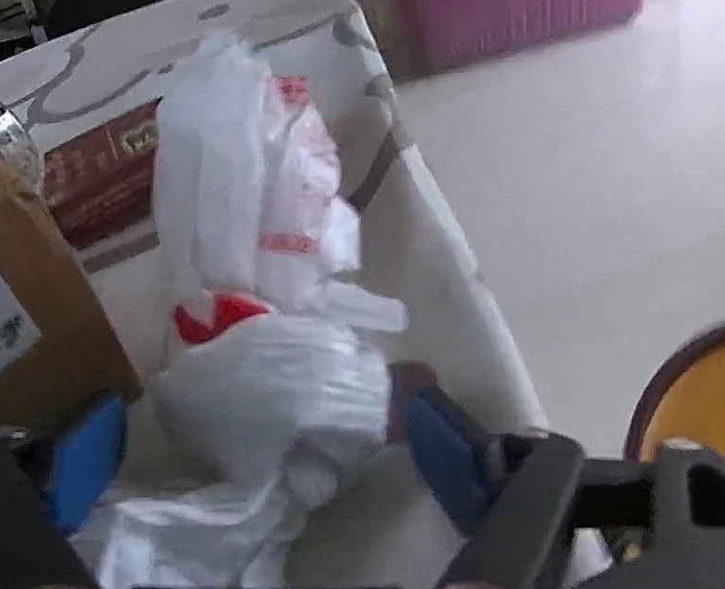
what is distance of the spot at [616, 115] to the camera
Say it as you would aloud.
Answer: Sixty-one inches
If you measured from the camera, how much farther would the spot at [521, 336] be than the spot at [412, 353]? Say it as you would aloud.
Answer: Thirty-nine inches
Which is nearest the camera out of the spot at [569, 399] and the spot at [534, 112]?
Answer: The spot at [569, 399]
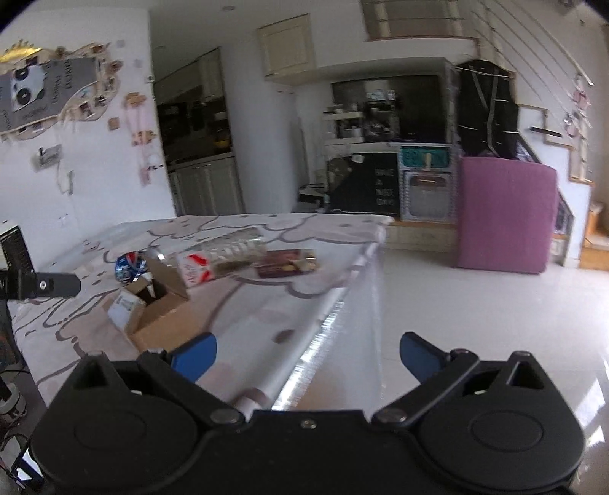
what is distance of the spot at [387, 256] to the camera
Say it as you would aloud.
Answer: Eighty-three inches
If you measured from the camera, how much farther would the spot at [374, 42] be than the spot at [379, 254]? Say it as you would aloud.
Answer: Thirty-four inches
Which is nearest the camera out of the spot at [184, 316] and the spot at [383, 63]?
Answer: The spot at [184, 316]
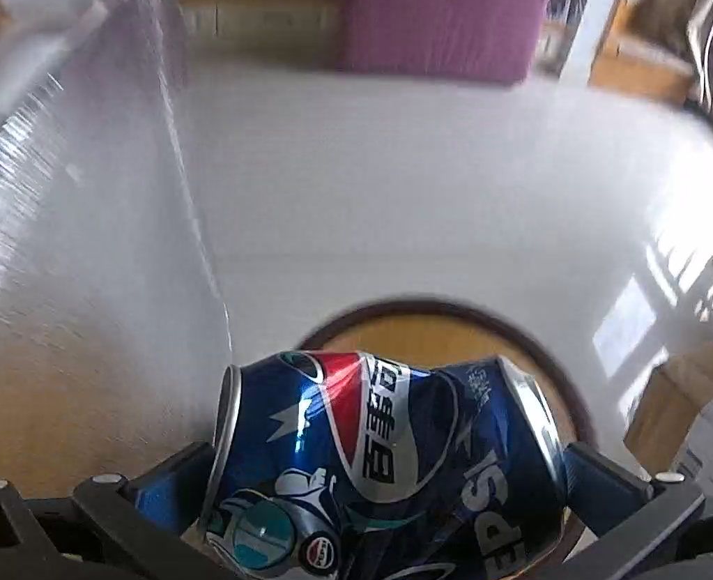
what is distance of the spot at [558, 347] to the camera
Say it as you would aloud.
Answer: Forty-two inches
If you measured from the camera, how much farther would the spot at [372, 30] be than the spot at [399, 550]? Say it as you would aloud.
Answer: Sixty inches
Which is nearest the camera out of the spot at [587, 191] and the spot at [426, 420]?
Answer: The spot at [426, 420]
